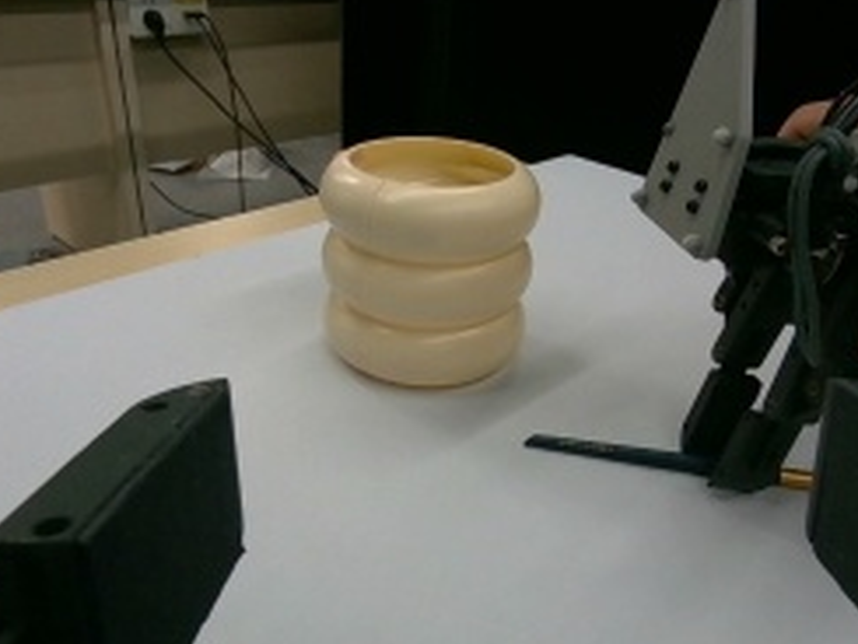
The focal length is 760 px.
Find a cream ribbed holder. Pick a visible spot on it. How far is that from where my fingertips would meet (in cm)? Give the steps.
Where the fingertips would meet: pixel (530, 418), depth ≈ 11.4 cm
Cream ribbed holder: pixel (425, 197), depth ≈ 31.8 cm
Forward = object depth − fingertip depth = 31.8 − 11.4 = 20.4 cm
Right of the fingertips ≈ -2.7 cm
Down from the fingertips ≈ -7.9 cm
Distance = √(forward² + right² + down²) = √(20.4² + (-2.7)² + (-7.9)²) = 22.0 cm
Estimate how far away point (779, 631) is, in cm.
25.8
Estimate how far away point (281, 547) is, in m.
0.274
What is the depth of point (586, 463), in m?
0.330
